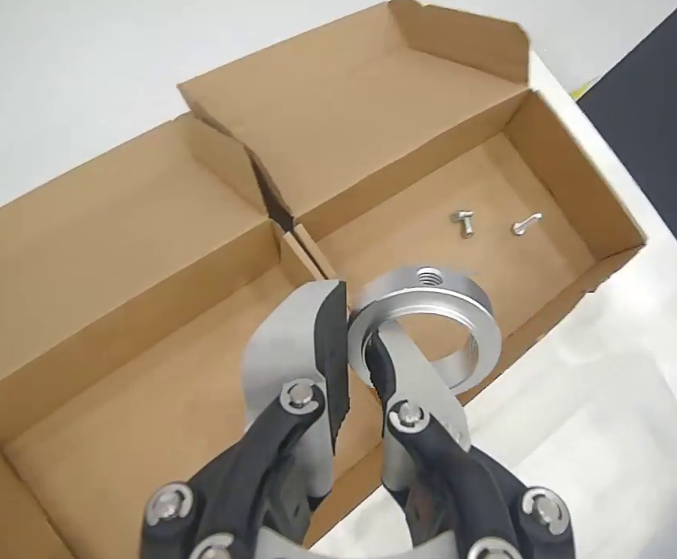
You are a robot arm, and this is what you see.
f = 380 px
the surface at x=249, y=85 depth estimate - 18.7 inches
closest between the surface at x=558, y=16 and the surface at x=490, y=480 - the surface at x=490, y=480
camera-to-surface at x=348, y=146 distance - 15.0 inches
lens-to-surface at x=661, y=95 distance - 35.1 inches
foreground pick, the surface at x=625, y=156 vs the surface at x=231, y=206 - the surface at x=231, y=206
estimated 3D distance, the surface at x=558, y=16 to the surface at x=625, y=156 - 40.2 inches
